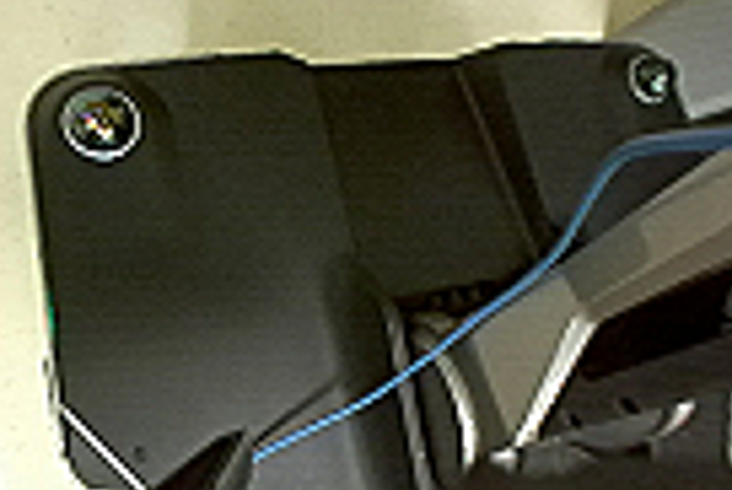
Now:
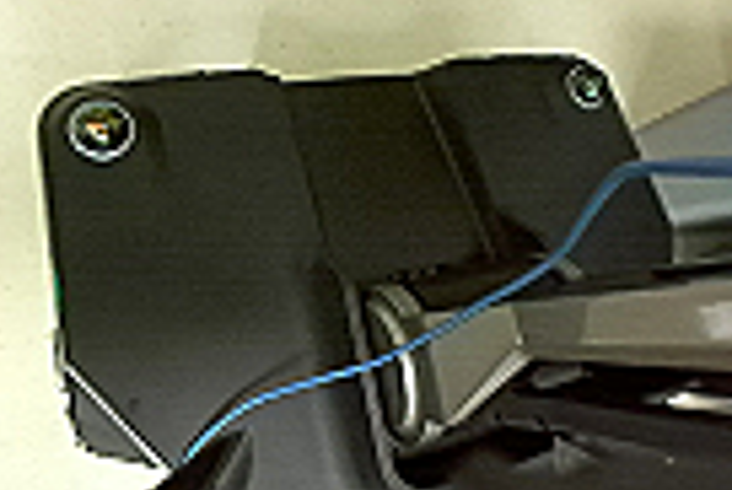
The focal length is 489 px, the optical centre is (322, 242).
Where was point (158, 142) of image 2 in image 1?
[168, 136]
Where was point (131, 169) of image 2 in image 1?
[137, 168]
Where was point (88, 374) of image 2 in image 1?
[87, 411]
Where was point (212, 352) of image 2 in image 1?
[231, 386]
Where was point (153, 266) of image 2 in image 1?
[162, 284]
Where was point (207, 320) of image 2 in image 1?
[224, 348]
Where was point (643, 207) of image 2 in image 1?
hidden
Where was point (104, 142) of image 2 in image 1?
[104, 136]
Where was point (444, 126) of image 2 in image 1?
[488, 118]
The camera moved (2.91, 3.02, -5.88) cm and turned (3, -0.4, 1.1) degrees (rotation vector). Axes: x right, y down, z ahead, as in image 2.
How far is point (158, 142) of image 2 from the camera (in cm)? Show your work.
In image 1: (168, 136)
Lens distortion: small
Without the rotation = (168, 136) rotated by (-3, 0.4, -1.1) degrees = (171, 166)
Disparity in y = 166 − 142 = 24 px
Pixels from centre = 166 − 242 = -76 px
Depth = (focal length × move down − pixels from centre × move ahead) / disparity = (489 × 3.02 − (-76) × (-5.88)) / 24 = (1476.78 − 446.88) / 24 = 1029.9 / 24 = 42.9 cm
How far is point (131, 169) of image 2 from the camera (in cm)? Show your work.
In image 1: (137, 168)
Lens distortion: small
Without the rotation = (137, 168) rotated by (-3, 0.4, -1.1) degrees = (141, 198)
Disparity in y = 198 − 169 = 29 px
Pixels from centre = 198 − 242 = -44 px
Depth = (focal length × move down − pixels from centre × move ahead) / disparity = (489 × 3.02 − (-44) × (-5.88)) / 29 = (1476.78 − 258.72) / 29 = 1218.06 / 29 = 42.0 cm
